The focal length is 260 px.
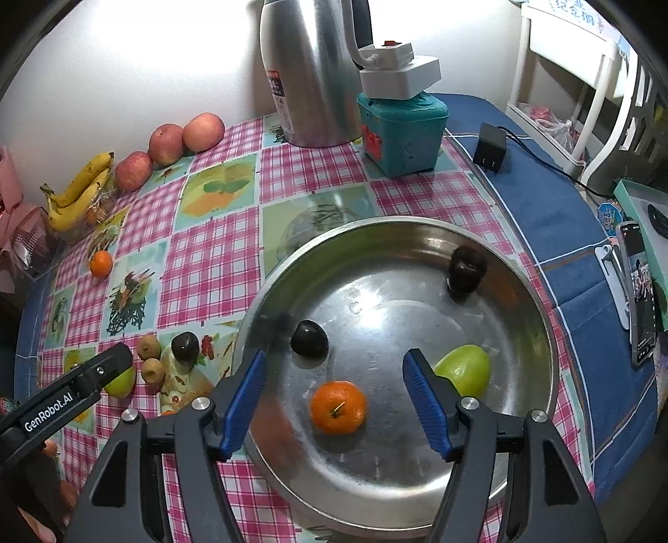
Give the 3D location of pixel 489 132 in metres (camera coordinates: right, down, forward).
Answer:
(0.202, -0.199, 0.240)

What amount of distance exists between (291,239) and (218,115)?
33.9 centimetres

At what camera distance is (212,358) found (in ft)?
0.648

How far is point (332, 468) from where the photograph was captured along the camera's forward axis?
0.148 m

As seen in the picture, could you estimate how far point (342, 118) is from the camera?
0.900ft

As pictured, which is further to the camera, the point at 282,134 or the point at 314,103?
the point at 282,134

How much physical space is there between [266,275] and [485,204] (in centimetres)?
24.0

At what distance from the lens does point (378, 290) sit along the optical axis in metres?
0.206

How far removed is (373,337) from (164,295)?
0.715 ft

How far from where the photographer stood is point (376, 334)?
0.192 m

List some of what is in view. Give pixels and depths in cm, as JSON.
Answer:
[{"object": "orange", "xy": [338, 406], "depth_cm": 14.3}, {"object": "green fruit", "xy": [466, 369], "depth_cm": 13.8}, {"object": "steel bowl", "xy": [538, 334], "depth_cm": 14.5}]

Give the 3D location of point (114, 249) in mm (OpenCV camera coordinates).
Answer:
(-336, -57, 284)

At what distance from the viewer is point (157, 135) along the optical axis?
313 mm

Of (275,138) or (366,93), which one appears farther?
(275,138)

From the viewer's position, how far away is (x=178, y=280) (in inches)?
9.34

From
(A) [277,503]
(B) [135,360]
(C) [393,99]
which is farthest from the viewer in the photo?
(B) [135,360]

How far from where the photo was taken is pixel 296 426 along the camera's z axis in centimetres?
16.5

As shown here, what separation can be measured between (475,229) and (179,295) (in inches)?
12.03
